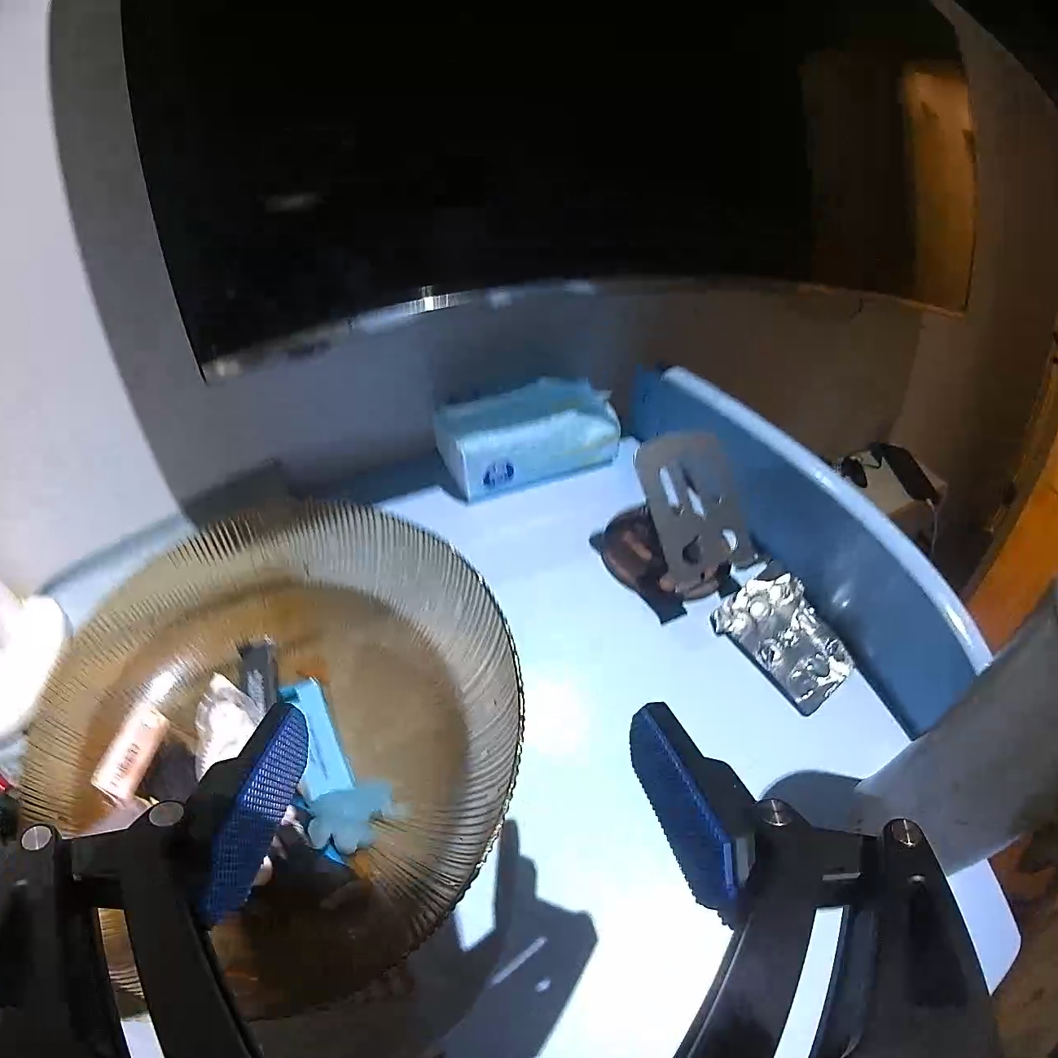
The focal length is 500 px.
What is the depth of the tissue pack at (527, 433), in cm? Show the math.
Actual size ≈ 7.6 cm
Opposite edges: (515, 389), (542, 482)
Size in the image = sqrt((542 - 515)^2 + (482 - 389)^2) = 97 px
Depth = focal length * actual size / size in the image = 500 * 7.6 / 97 = 39.2 cm
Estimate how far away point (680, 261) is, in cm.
27.1
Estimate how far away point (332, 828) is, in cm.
20.4
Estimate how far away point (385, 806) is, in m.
0.221
